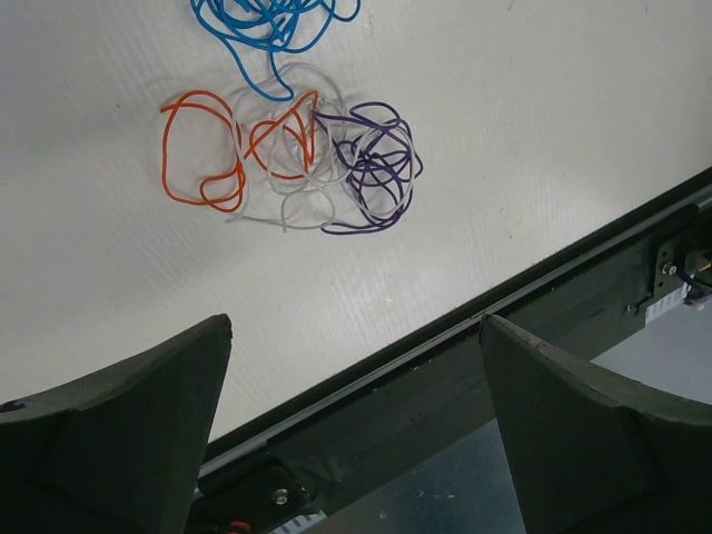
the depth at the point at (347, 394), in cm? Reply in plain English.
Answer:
Looking through the camera, the point at (347, 394) is about 37.1 cm away.
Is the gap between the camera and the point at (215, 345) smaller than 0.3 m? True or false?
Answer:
true
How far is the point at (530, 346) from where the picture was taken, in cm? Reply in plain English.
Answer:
The point at (530, 346) sits 11.0 cm from the camera.
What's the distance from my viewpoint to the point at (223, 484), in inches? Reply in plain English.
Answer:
The distance from the camera to the point at (223, 484) is 14.3 in.
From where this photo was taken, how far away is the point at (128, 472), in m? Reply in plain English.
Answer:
From where the picture was taken, the point at (128, 472) is about 0.084 m away.
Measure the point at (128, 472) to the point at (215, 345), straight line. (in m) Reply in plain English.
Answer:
The straight-line distance between the point at (128, 472) and the point at (215, 345) is 0.052 m.
